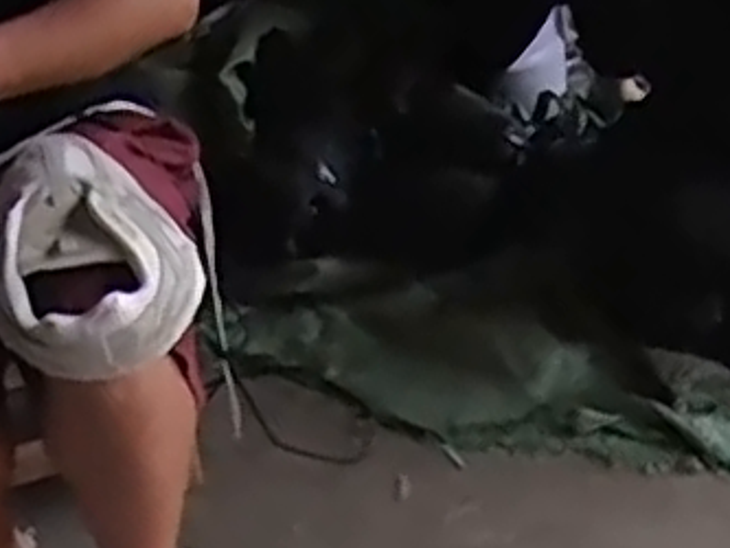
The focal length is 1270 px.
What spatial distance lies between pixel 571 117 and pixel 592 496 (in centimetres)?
100.8

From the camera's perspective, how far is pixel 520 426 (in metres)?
1.668

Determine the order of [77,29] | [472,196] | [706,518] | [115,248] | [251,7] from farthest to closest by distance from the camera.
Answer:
[251,7] → [472,196] → [706,518] → [77,29] → [115,248]

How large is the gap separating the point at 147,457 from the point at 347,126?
1.088 m

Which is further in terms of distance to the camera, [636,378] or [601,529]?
[636,378]

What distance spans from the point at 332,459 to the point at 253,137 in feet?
2.231

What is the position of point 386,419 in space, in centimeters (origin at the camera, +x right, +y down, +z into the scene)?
(3.0, 19.8, 172.4)

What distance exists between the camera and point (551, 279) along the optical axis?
1873mm

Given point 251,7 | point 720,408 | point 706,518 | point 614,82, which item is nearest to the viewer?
point 706,518

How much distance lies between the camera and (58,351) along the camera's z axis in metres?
0.925

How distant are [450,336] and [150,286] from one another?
959 millimetres

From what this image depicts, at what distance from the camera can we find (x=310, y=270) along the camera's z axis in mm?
1956

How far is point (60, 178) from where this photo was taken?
3.386ft

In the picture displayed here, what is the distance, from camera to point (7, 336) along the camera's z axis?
3.191 feet

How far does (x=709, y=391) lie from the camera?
1636 millimetres

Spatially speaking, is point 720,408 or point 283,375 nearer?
point 720,408

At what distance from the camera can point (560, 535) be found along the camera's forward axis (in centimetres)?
142.6

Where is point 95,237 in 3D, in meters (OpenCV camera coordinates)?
(-0.196, -0.026, 0.935)

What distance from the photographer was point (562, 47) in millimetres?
2648

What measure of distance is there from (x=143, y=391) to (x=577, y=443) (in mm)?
763

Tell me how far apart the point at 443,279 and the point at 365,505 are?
19.56 inches

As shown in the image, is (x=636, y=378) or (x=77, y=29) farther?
(x=636, y=378)

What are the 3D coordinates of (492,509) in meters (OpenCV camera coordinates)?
(0.151, 0.280, 1.498)
